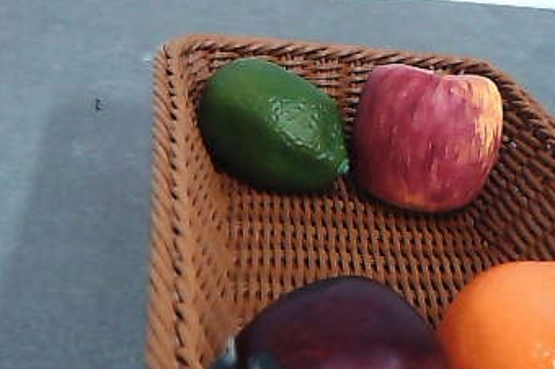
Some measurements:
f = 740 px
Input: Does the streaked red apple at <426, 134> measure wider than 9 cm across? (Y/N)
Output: N
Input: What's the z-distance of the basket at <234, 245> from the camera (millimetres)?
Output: The distance from the camera to the basket at <234, 245> is 337 mm.
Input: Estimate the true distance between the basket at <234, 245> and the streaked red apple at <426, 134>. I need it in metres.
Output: The distance of the basket at <234, 245> from the streaked red apple at <426, 134> is about 0.101 m.
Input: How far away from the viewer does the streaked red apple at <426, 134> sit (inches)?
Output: Relative to the camera, the streaked red apple at <426, 134> sits at a depth of 13.2 in.
